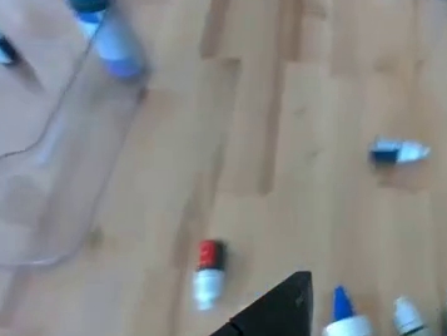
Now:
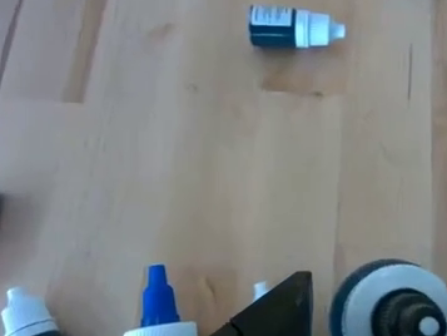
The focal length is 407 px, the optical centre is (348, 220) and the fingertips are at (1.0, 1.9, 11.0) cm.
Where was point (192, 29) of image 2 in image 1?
[331, 152]
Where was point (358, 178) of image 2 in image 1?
[445, 238]
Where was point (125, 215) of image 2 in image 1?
[305, 259]
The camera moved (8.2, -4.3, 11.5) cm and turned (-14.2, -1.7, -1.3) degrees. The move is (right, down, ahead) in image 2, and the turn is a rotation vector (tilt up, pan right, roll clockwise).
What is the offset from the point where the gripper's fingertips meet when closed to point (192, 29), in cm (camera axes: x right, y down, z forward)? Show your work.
Match in image 1: (331, 152)
Lens distortion: small
Without the rotation = (331, 152) rotated by (14.2, 1.7, 1.3) degrees = (345, 41)
Shift in x = 345 - 192 = 153 px
Pixels from centre = 345 - 348 = -3 px
Depth = (focal length * move right - pixels from centre * move ahead) / shift = (407 * 8.2 - (-3) * 11.5) / 153 = (3337.4 - (-34.5)) / 153 = 3371.9 / 153 = 22.0 cm
Right of the camera ≈ -8.6 cm
Down from the camera ≈ -10.4 cm
Offset = (right, down, depth) - fingertips = (-8.6, -10.4, 22.0) - (1.0, 1.9, 11.0) = (-9.6, -12.3, 11.0) cm
Is that point where the fingertips would close? no
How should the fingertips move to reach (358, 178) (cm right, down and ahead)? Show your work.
Match in image 1: (445, 238)
Lens distortion: small
Without the rotation = (445, 238) rotated by (14.2, 1.7, 1.3) degrees = (461, 138)
Shift in x = 461 - 358 = 103 px
Pixels from centre = 461 - 348 = 113 px
Depth = (focal length * move right - pixels from centre * move ahead) / shift = (407 * 8.2 - 113 * 11.5) / 103 = (3337.4 - 1299.5) / 103 = 2037.9 / 103 = 19.8 cm
Right of the camera = (x - centre x) * depth / focal length = (358 - 348) * 19.8 / 407 = 0.5 cm
Down from the camera = (y - centre y) * depth / focal length = (178 - 220) * 19.8 / 407 = -2.0 cm
Offset = (right, down, depth) - fingertips = (0.5, -2.0, 19.8) - (1.0, 1.9, 11.0) = (-0.5, -3.9, 8.8) cm
Is that point where the fingertips would close? no
